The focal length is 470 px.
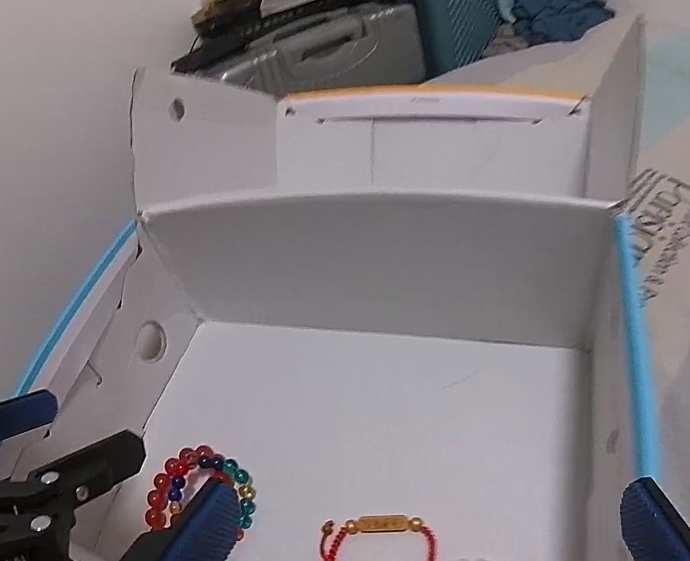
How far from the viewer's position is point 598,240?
23.7cm

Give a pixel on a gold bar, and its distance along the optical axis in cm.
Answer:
[383, 524], 23.9 cm

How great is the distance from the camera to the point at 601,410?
224mm

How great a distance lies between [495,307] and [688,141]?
18.51 inches

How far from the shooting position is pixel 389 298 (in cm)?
32.4

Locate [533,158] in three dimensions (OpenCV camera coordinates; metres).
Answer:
(0.184, -0.128, 0.441)

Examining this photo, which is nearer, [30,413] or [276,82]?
[30,413]

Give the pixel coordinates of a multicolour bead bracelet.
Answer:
(239, 479)

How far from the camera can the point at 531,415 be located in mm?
270

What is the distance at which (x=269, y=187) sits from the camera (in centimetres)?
53.4

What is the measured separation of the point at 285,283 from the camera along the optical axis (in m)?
0.348

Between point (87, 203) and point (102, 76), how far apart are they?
0.245 m

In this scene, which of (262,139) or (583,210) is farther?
(262,139)

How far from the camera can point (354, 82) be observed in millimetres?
813

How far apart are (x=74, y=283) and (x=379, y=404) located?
2.669ft

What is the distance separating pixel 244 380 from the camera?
1.158 feet

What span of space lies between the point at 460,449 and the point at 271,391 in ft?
0.477

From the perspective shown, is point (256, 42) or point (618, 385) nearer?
point (618, 385)

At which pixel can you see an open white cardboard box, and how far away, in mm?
(377, 268), 310 mm

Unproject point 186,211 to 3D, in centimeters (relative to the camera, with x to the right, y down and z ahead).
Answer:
(-11.5, -5.2, 32.8)
